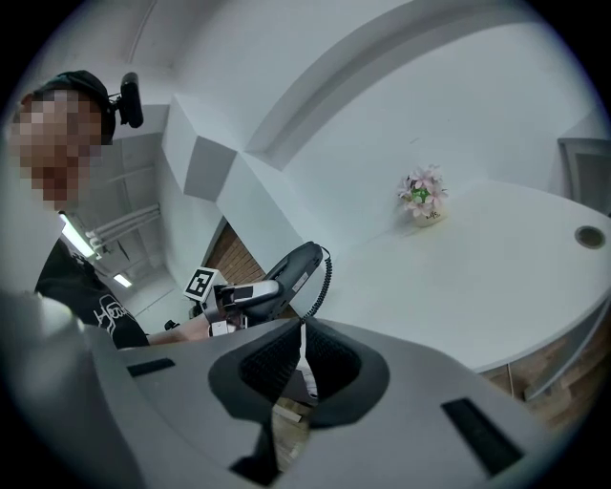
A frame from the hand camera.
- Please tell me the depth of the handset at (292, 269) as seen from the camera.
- 10.1 inches
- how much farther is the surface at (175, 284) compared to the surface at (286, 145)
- 114.7 inches
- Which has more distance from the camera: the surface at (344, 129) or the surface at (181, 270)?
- The surface at (181, 270)
